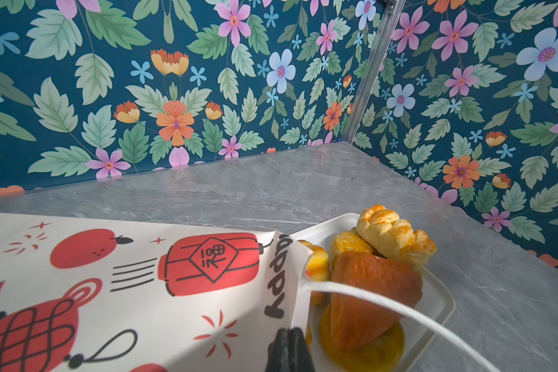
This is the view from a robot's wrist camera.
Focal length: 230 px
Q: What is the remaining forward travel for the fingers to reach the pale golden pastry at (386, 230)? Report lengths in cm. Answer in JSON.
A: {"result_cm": 22.4}
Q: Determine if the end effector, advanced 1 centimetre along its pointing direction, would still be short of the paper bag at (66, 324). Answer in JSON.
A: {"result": true}
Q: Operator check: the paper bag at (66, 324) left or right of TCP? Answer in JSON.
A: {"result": "left"}
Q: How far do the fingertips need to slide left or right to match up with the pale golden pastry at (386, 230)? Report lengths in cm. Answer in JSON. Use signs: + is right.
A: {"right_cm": 14.1}
